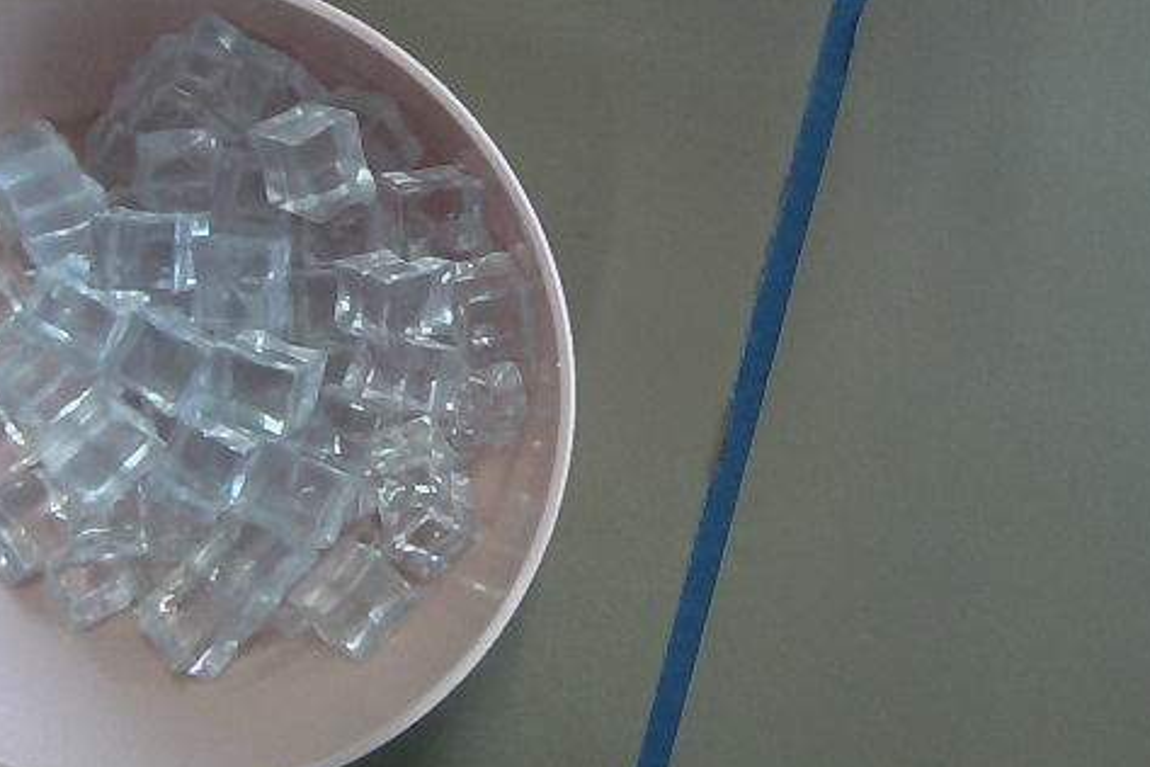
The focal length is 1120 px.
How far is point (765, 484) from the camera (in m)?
0.36
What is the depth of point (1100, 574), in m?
0.36
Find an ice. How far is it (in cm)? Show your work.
Position in the image: (306, 144)
Edges: (295, 106), (331, 217)
Apparent size = √((331 - 295)² + (217 - 106)²) = 117 px
Actual size ≈ 3.0 cm
Distance = focal length × actual size / apparent size = 1120 × 3.0 / 117 = 28.7 cm
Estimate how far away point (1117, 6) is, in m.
0.34
